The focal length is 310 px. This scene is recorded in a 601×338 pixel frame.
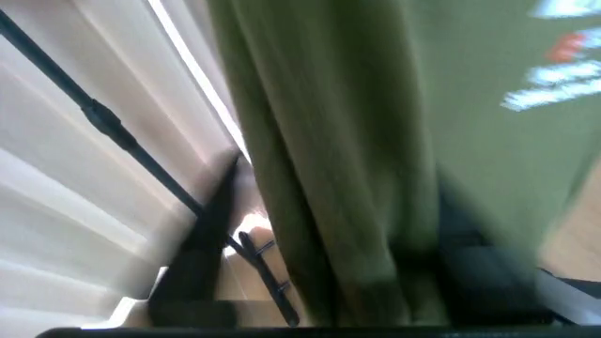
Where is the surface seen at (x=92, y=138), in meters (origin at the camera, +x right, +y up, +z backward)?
(-0.477, 0.075, -0.712)

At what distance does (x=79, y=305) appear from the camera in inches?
39.93

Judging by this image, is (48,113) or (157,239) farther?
(157,239)

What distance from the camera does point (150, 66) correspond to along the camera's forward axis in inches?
25.68

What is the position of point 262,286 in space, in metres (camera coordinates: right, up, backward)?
(-0.124, -0.428, -1.121)

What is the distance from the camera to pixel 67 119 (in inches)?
26.00

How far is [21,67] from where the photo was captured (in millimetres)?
566

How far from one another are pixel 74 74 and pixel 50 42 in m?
0.06

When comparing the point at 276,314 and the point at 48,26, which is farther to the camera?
the point at 276,314

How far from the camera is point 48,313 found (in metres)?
0.96

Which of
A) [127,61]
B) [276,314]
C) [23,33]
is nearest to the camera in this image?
[23,33]

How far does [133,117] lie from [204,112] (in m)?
0.16

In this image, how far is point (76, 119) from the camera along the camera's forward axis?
670 millimetres

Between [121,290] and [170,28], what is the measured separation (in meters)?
0.94

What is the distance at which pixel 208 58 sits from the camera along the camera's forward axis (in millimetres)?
671

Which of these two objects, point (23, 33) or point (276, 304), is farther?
point (276, 304)

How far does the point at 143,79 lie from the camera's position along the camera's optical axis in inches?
26.74

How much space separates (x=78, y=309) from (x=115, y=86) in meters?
0.82

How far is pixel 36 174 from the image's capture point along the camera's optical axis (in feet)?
2.10

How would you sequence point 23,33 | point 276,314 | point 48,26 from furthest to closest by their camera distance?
point 276,314 → point 48,26 → point 23,33

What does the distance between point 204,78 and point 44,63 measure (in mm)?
352

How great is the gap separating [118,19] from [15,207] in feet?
1.64

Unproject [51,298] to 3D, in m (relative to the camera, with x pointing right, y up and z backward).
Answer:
(-0.742, -0.388, -0.922)
